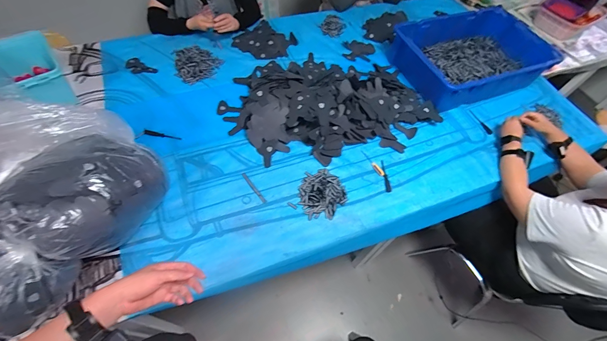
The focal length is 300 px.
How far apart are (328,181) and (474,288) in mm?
1171

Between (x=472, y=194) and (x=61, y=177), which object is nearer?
(x=61, y=177)

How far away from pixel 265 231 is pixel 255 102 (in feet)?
1.567

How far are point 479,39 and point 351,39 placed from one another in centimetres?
64.3

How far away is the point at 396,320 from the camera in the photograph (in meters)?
1.440

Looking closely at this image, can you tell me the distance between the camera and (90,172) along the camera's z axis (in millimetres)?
733

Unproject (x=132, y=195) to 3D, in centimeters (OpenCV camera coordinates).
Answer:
(-45.1, 6.7, 78.2)

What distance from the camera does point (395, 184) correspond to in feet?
3.366

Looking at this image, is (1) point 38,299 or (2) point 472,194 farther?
(2) point 472,194

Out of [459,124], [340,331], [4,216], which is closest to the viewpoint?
[4,216]

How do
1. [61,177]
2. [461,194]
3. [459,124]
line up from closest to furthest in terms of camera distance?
[61,177], [461,194], [459,124]

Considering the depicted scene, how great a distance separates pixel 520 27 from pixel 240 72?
4.488 feet

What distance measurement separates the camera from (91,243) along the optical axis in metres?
0.706

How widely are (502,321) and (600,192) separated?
645 millimetres

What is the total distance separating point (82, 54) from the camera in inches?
58.17

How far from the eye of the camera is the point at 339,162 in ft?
3.500

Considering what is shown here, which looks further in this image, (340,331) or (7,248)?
(340,331)

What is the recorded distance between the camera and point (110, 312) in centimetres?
50.9

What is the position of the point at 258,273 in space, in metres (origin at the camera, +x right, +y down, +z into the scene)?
(-0.129, 0.300, 0.862)

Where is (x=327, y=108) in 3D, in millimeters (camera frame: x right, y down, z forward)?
(88, -224, 1064)

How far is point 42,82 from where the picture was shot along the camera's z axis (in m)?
1.082

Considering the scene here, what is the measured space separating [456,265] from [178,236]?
1.473 m

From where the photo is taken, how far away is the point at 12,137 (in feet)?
2.480
